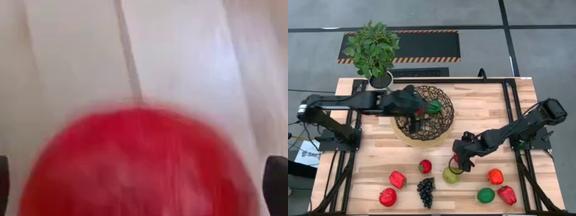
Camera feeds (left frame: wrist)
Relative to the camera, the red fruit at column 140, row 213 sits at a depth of 108 mm.
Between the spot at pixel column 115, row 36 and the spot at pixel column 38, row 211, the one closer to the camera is the spot at pixel column 38, row 211.
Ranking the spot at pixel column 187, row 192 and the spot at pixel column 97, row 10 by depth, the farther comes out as the spot at pixel column 97, row 10.
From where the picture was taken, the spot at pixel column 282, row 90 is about 180 mm away.
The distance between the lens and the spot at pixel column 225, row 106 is 179 mm.
